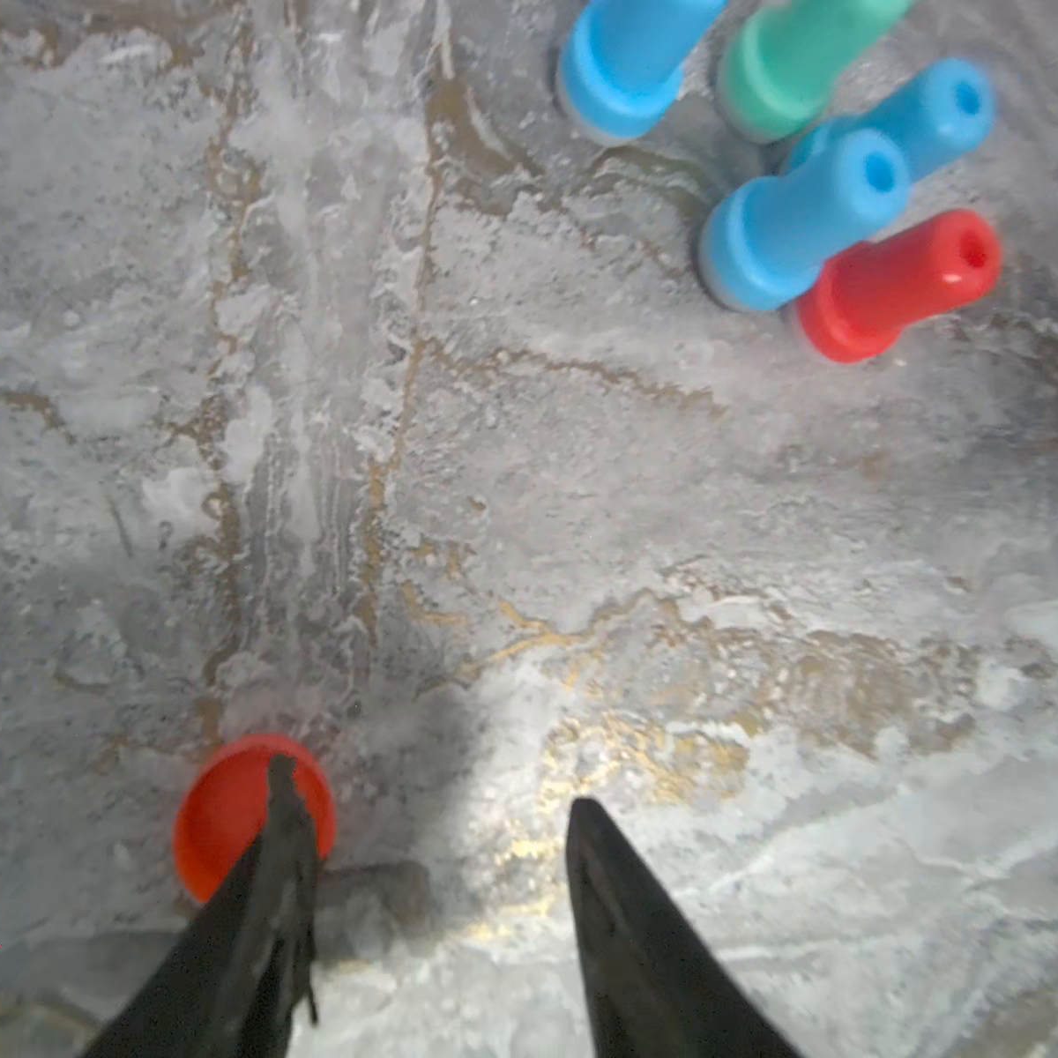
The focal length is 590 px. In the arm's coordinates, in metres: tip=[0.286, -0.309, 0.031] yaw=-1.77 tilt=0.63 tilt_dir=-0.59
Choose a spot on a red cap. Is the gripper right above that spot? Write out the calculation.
Red cap: at (220, 825)
Going straight down, the gripper lands at: (415, 790)
Offset right in the image ~ -0.035 m
Offset up in the image ~ -0.002 m
Image right, in the arm's axes = (cos(yaw), sin(yaw)) = (cos(-1.77), sin(-1.77)) = (-0.198, -0.980)
Image up, in the arm's axes = (-sin(yaw), cos(yaw)) = (0.980, -0.198)
Move = offset right * image right + offset up * image up = -0.035 * (-0.198, -0.980) + (-0.002) * (0.980, -0.198) = (0.005, 0.035) m
Goal = tip + move = (0.286, -0.309) + (0.005, 0.035) = (0.291, -0.274) m
Distance to move = sqrt(0.005**2 + 0.035**2) = 0.035 m
Lined up (within 0.02 m)? 0.035 >= 0.02, so no
